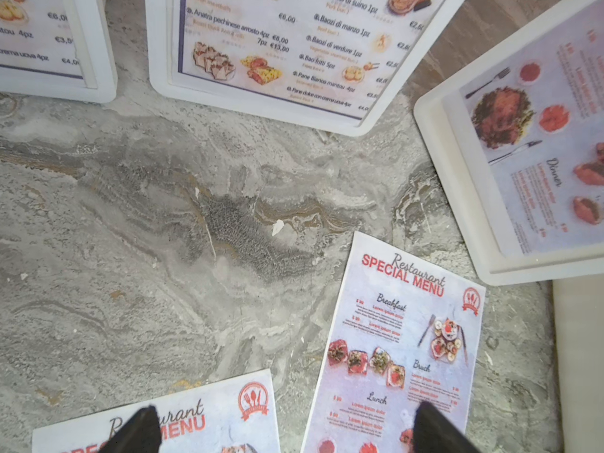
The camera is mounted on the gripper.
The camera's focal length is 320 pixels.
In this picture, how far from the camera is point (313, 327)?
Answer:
Around 232 mm.
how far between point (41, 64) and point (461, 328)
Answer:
roughly 344 mm
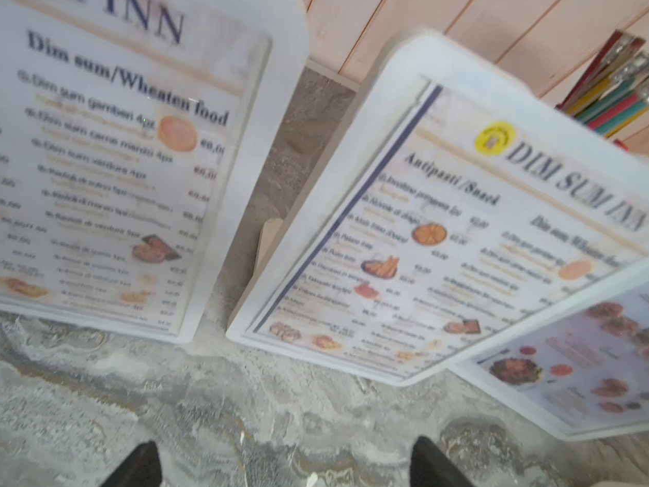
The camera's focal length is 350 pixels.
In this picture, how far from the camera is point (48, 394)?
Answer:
Around 197 mm.
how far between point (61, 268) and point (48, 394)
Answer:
roughly 89 mm
